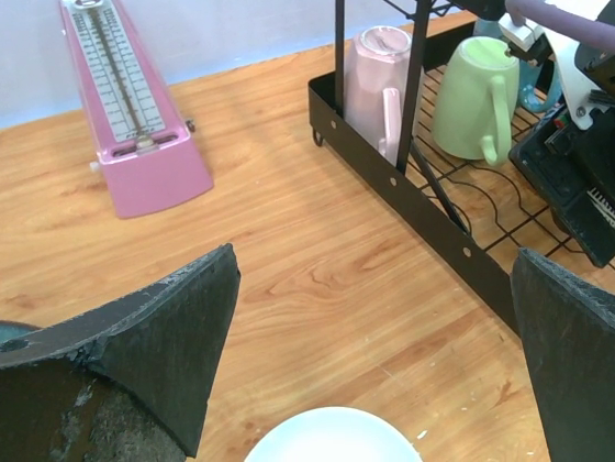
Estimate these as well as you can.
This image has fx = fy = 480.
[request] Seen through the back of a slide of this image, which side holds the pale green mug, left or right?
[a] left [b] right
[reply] [a]
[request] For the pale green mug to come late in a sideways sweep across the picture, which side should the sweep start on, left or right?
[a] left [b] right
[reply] [a]
